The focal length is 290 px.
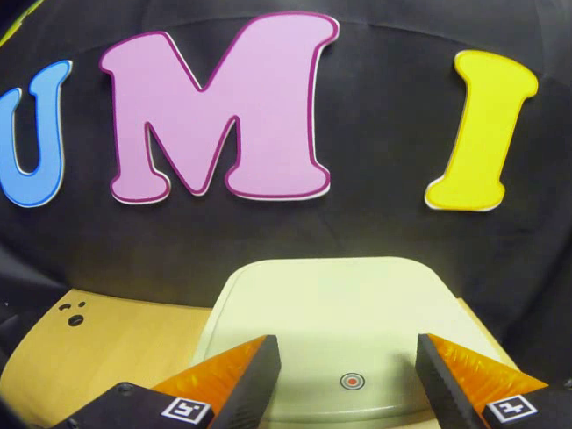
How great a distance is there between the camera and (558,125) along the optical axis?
28.6 centimetres

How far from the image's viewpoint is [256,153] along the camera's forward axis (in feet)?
1.213

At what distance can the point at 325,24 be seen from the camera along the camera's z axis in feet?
0.908

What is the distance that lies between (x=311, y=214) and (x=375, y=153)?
0.136m

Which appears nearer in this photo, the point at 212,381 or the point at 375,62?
the point at 212,381

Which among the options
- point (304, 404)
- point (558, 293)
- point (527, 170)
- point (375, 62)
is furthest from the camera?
point (558, 293)

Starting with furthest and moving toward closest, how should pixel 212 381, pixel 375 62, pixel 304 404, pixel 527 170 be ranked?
pixel 527 170 → pixel 375 62 → pixel 304 404 → pixel 212 381

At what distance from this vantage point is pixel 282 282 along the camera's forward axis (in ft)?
0.826

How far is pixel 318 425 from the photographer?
4.38 inches

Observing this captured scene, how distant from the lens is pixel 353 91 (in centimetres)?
32.1

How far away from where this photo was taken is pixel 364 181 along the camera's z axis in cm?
38.2

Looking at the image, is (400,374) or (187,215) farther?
(187,215)

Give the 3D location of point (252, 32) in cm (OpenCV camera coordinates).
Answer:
(-5.9, -26.0, 28.9)

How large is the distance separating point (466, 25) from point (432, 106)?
0.159 metres

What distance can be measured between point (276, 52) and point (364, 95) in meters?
0.130

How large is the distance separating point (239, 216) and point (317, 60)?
26.9cm

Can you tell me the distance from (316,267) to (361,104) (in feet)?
0.770

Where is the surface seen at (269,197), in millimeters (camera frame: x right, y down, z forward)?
(-24, -27, 402)

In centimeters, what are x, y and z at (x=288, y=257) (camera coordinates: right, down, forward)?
(0.2, 8.0, 46.2)

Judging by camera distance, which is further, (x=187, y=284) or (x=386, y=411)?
(x=187, y=284)

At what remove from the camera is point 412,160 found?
35.9 cm

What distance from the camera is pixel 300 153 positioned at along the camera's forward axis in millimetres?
367

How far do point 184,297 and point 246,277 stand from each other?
374 mm
